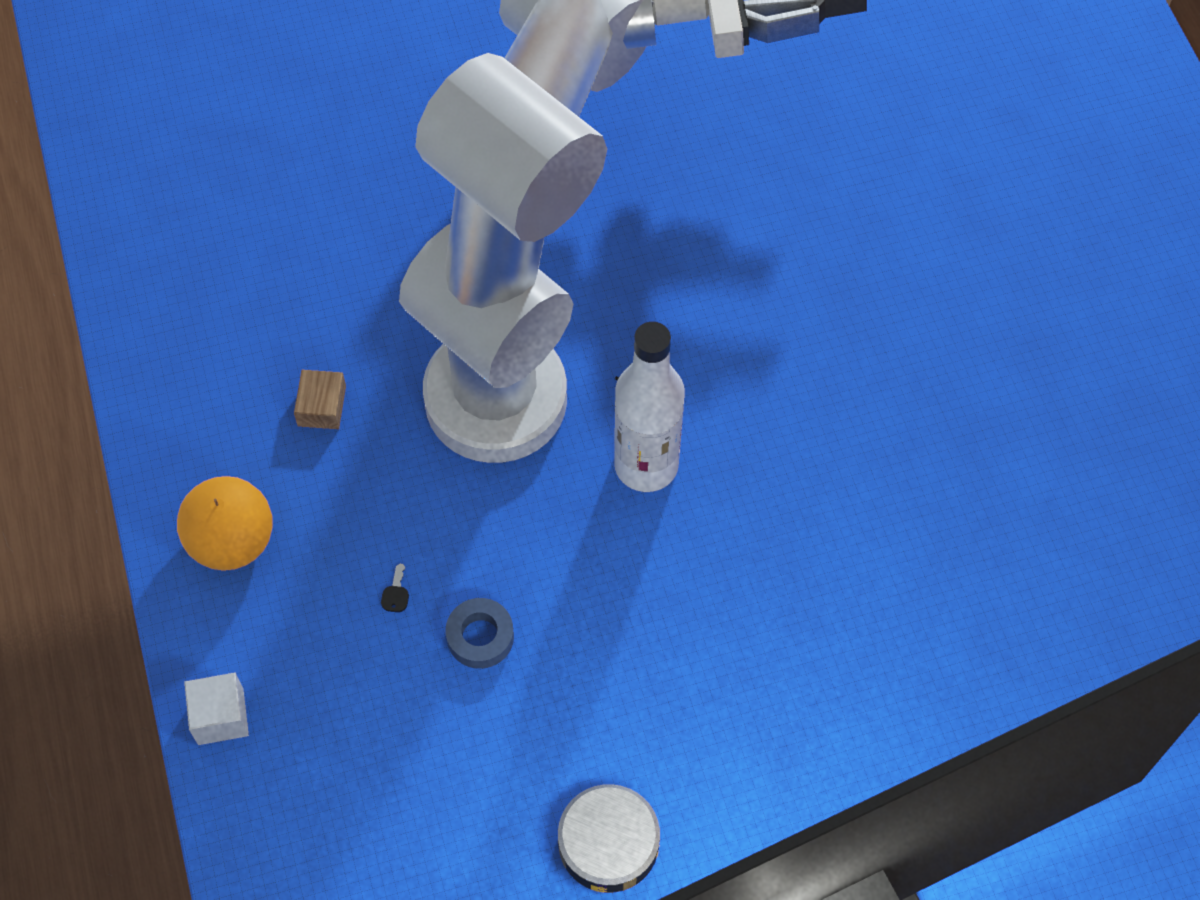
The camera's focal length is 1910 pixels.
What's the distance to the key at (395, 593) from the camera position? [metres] 1.71 m from the camera.
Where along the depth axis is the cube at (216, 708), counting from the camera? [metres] About 1.62 m from the camera.
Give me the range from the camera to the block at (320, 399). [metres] 1.77 m from the camera.
